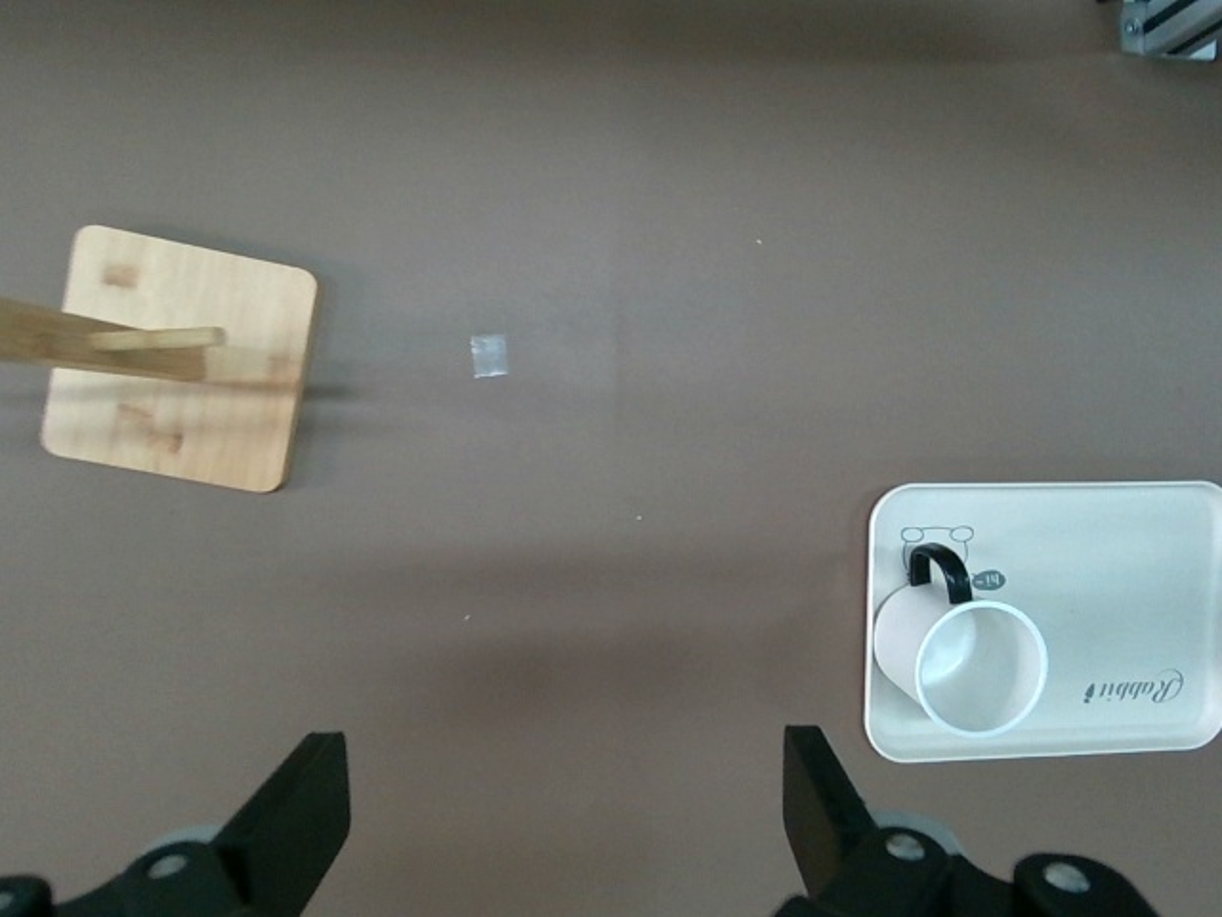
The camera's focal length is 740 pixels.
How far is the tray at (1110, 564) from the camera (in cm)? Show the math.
True span ~ 21.8 cm
Edges: (1042, 485), (1044, 756)
Apparent span = sqrt((1044 - 1042)**2 + (756 - 485)**2) = 271 px
Distance = focal length * true span / apparent span = 740 * 21.8 / 271 = 59.5 cm
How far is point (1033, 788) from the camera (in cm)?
59.3
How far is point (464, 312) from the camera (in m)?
0.531
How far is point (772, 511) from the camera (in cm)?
56.0
